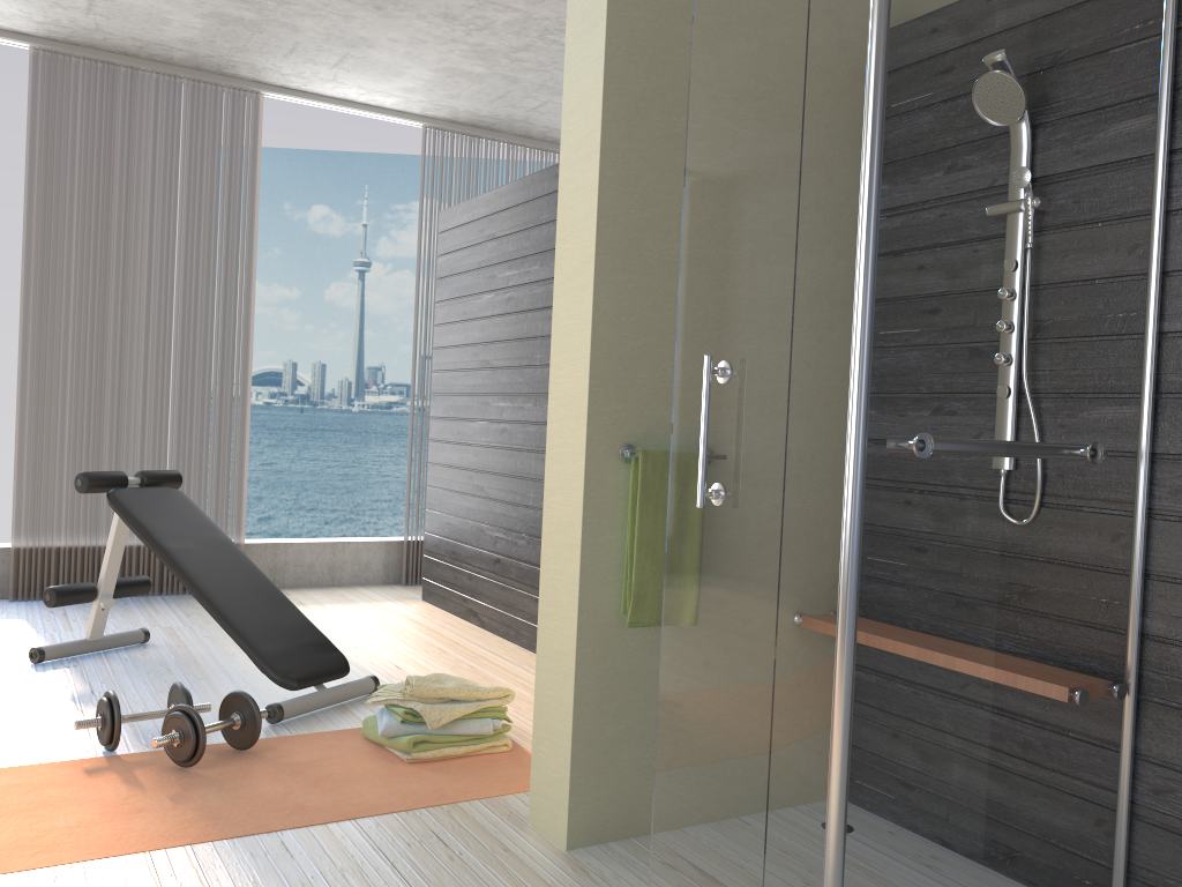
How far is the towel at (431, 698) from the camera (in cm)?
321.8
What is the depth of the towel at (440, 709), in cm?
324.5
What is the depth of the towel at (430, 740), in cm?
320.2
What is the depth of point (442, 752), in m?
3.18
